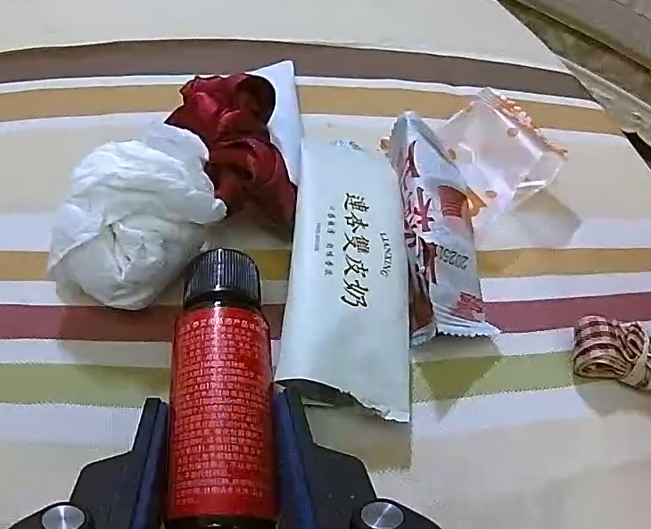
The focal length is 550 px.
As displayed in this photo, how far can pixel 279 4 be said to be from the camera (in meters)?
0.29

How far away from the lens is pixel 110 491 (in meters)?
0.08

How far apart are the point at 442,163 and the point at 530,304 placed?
5.3 centimetres

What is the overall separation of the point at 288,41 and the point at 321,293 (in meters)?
0.17

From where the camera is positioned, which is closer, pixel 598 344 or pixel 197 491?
pixel 197 491

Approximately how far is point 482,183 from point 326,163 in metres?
0.06

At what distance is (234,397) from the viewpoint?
10.8cm

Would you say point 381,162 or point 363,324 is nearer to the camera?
point 363,324

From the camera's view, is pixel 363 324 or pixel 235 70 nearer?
pixel 363 324

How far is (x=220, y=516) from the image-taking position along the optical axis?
9.2cm

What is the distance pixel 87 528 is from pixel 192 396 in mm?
42

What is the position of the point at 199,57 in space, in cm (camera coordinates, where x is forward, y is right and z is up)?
(24.0, -5.6, 9.8)

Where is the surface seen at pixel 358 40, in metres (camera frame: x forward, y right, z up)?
(0.274, 0.021, 0.118)

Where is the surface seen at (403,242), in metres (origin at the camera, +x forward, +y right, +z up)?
(0.153, 0.022, 0.006)

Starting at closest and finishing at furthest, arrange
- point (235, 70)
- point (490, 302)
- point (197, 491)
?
point (197, 491), point (490, 302), point (235, 70)

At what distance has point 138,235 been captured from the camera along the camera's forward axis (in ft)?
0.42

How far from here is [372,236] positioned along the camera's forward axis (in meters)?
0.15

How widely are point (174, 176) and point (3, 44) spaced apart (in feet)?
0.63

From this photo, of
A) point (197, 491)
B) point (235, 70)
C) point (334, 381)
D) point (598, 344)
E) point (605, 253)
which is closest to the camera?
point (197, 491)

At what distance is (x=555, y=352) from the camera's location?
156 millimetres

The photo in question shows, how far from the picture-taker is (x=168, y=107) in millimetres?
208

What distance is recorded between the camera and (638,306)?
0.17 meters
